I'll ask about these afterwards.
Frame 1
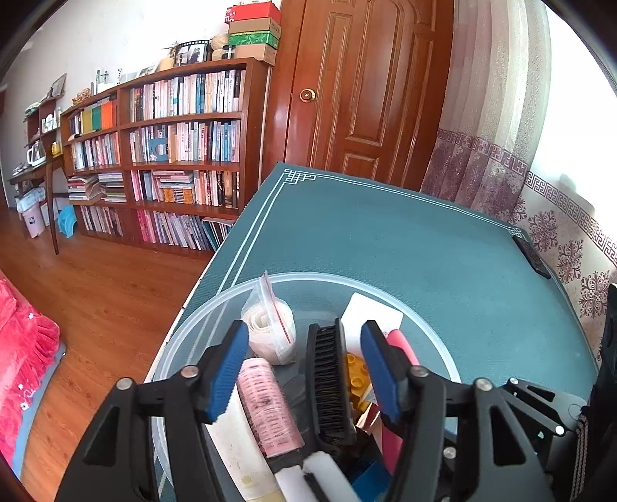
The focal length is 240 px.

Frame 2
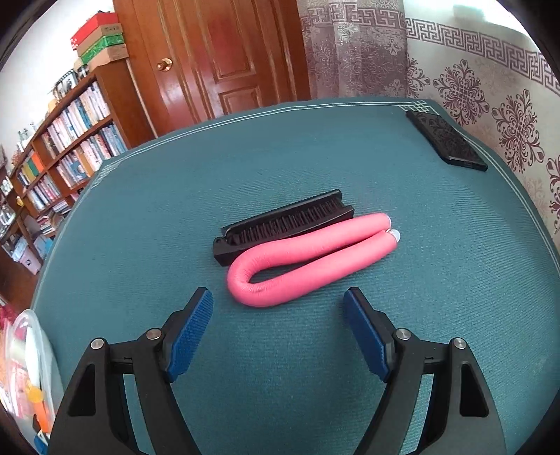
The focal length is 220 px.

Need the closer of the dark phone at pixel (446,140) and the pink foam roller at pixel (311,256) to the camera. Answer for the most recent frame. pink foam roller
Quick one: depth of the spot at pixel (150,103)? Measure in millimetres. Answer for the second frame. 811
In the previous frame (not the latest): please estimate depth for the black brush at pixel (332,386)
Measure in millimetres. 135
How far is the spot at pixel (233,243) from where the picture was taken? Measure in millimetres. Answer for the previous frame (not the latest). 296
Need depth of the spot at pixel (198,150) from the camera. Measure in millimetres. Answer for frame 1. 999
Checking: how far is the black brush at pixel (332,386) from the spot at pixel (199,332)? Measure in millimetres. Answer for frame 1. 104
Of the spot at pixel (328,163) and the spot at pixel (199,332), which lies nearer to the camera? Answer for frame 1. spot at pixel (199,332)
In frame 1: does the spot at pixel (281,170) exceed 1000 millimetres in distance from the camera No
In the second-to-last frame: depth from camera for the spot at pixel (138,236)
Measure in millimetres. 1332
